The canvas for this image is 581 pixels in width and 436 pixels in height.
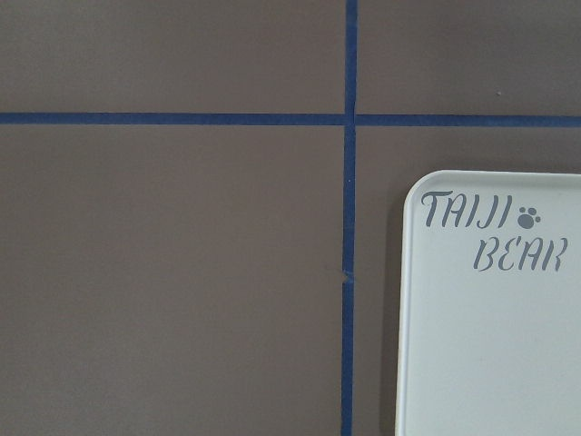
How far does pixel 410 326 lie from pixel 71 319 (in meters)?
0.300

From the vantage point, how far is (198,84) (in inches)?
14.32

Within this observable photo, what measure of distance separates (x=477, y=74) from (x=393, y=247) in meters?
0.165

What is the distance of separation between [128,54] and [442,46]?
0.884 feet

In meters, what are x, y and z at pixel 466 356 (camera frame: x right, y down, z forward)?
(0.154, 0.120, 0.372)

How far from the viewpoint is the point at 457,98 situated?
1.192 feet

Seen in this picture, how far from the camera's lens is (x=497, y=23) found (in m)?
0.360

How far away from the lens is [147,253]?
371mm

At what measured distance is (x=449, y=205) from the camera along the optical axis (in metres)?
0.366

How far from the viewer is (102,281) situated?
37.2 cm

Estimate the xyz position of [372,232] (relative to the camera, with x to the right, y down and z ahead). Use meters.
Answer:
(0.071, 0.011, 0.369)

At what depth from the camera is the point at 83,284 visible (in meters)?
0.373

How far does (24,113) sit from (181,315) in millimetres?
223

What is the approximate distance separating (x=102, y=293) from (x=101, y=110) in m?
0.160

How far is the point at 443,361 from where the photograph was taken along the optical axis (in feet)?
1.220

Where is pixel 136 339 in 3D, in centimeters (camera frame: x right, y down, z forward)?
(-13.7, 10.6, 37.5)

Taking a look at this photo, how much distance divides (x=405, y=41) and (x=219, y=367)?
1.074ft

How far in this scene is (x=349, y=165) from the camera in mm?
367
